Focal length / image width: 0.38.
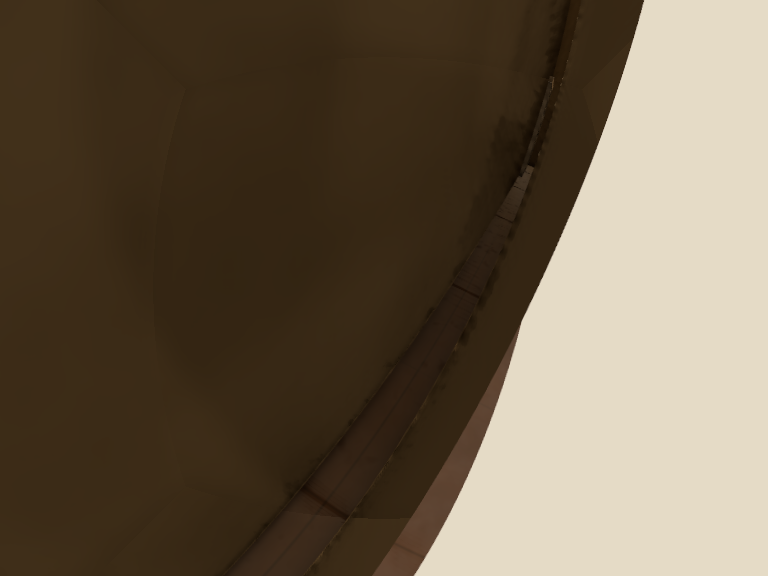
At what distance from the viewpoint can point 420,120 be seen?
21.0cm

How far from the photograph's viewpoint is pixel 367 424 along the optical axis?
53.0 cm

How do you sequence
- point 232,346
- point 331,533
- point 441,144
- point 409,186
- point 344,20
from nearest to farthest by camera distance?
point 344,20 < point 232,346 < point 409,186 < point 441,144 < point 331,533

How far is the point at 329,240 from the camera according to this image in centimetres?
18.2

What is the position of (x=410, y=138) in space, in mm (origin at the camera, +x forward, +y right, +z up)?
(211, 21, 118)

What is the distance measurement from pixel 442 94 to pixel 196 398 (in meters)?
0.29

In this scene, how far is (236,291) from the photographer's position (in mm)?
127

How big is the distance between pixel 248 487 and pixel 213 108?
0.31m

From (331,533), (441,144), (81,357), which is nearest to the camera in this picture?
(81,357)

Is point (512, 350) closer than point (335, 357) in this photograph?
No

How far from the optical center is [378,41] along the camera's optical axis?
0.394ft

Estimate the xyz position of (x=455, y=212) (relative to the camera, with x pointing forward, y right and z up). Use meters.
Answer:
(0.484, 0.123, 0.130)

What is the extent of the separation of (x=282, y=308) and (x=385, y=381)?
486 millimetres

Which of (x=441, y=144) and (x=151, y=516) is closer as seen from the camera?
(x=151, y=516)

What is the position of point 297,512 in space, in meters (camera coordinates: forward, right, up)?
(0.378, -0.145, -0.377)

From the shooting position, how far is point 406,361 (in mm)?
659

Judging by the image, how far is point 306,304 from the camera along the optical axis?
0.630ft

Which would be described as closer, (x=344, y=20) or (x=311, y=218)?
(x=344, y=20)

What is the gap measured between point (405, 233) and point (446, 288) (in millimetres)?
564

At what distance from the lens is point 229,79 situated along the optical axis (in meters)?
0.07

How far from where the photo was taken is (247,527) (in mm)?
271

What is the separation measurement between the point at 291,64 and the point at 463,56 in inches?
8.57

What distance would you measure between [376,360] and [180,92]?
1.432 ft
